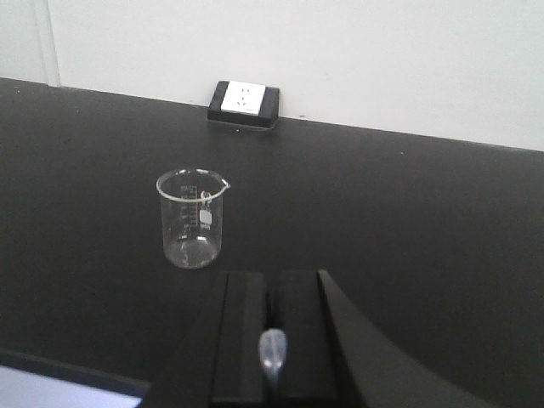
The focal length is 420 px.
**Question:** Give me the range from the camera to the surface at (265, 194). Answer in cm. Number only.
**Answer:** 65.3

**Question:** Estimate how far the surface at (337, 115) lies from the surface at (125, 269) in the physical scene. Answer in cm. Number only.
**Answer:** 64.8

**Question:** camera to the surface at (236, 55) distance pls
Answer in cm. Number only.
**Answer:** 95.5

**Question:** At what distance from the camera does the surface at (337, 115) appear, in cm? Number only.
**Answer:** 97.1

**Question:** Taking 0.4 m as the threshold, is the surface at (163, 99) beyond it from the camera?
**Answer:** Yes

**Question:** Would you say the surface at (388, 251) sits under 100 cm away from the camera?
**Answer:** Yes

